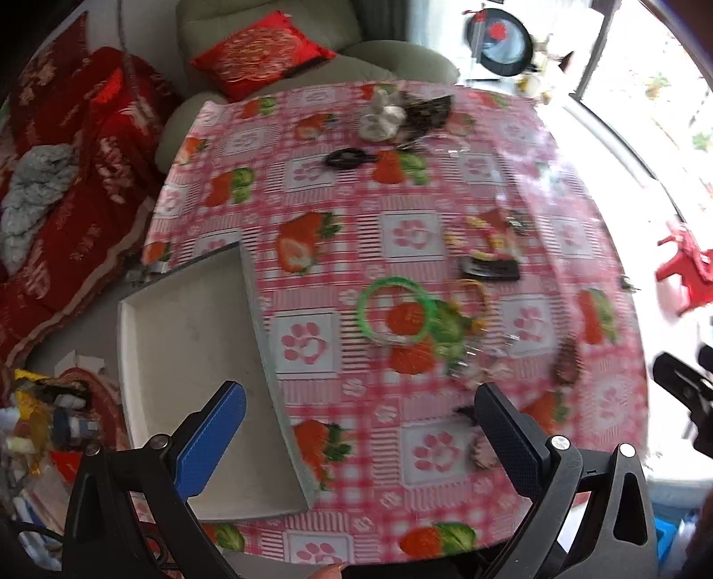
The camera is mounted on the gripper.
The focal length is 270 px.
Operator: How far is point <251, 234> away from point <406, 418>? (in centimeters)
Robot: About 29 centimeters, straight-line.
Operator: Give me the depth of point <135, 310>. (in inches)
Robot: Its depth is about 12 inches.
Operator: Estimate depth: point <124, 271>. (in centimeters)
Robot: About 90 centimeters.
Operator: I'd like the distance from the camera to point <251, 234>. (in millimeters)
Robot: It's 330 millimeters away.
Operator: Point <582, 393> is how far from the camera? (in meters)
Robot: Roughly 0.24 meters from the viewpoint.
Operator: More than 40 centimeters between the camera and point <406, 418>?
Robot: No
